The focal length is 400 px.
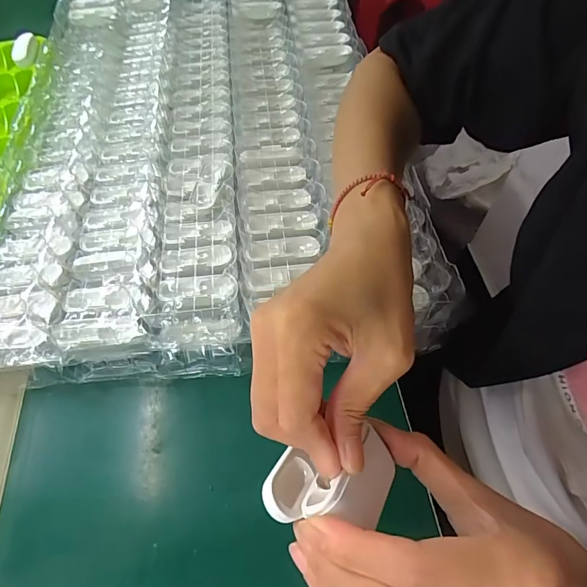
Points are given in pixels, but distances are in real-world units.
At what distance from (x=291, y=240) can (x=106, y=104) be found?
0.288 metres

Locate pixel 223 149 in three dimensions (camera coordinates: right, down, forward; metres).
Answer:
(-0.073, -0.148, 0.414)

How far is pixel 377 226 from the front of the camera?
0.211 meters

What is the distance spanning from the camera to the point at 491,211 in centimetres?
107.3

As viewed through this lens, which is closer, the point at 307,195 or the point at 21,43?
the point at 307,195

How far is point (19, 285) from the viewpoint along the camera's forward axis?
324 millimetres

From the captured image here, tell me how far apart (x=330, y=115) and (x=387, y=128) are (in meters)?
0.167

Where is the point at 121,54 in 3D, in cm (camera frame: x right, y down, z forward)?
(-22.4, -30.9, 51.7)

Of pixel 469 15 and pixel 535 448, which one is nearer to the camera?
pixel 469 15

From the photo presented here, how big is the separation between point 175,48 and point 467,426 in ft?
1.849

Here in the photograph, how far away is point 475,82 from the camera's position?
10.25 inches

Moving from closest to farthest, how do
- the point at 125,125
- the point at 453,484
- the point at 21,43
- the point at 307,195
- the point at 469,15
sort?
the point at 453,484, the point at 469,15, the point at 307,195, the point at 125,125, the point at 21,43

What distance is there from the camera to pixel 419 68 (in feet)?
0.957

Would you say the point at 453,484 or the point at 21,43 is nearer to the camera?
the point at 453,484

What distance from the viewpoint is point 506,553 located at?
0.148m

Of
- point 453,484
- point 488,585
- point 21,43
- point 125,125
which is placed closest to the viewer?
point 488,585

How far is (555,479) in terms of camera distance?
308mm

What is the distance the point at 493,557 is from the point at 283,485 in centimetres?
8.9

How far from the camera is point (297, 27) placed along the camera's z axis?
51.7 centimetres

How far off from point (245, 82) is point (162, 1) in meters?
0.216

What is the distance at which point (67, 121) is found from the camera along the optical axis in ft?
1.470

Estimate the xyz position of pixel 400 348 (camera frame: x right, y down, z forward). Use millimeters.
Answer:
(47, 25, 181)

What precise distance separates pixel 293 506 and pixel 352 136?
24.2 cm
